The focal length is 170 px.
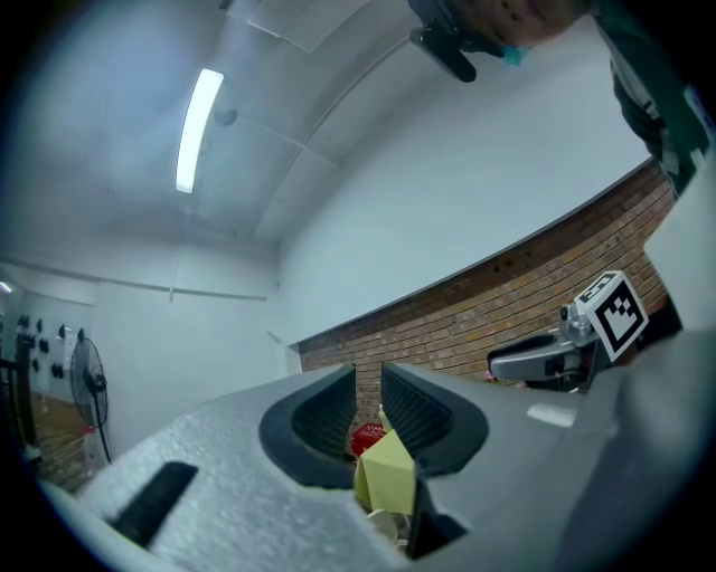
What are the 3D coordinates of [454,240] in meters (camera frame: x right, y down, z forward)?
(0.510, -0.231, 0.847)

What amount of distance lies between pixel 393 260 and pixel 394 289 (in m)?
0.196

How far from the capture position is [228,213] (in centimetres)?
202.1

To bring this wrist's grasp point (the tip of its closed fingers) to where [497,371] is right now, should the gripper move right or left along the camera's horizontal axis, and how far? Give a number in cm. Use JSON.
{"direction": "right", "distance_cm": 15.2}

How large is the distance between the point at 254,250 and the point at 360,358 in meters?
2.268

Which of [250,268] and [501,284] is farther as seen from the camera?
[250,268]

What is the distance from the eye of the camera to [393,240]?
1129 mm

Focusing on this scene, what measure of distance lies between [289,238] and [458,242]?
7.536 feet

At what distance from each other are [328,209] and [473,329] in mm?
1723

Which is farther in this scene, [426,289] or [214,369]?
[214,369]

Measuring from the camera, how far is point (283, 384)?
7.4 cm

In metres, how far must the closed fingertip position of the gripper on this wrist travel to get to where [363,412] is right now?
1.614

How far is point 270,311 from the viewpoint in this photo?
7.243ft

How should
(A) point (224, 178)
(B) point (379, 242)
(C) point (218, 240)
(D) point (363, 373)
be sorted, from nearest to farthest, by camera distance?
(B) point (379, 242)
(D) point (363, 373)
(A) point (224, 178)
(C) point (218, 240)

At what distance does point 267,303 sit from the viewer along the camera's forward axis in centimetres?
223.4

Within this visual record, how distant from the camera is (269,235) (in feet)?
8.213

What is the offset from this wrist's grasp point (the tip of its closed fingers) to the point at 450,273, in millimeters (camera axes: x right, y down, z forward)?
(469, -105, 741)

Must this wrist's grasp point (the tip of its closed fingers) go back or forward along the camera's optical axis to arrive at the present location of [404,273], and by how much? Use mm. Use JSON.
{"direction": "forward", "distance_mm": 933}

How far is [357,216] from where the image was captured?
1.406m

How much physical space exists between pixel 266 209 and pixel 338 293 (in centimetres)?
168.5

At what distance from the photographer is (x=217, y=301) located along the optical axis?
1.753m

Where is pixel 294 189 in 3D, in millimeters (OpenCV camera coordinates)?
(-858, -1199, 1920)

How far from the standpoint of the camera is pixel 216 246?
76.85 inches

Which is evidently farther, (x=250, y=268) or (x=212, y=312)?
(x=250, y=268)

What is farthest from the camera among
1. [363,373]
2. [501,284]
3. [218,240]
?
[218,240]

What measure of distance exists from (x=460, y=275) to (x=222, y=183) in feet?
9.079

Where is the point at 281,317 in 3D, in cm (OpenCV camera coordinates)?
(-115.3, 50.6, 226.0)
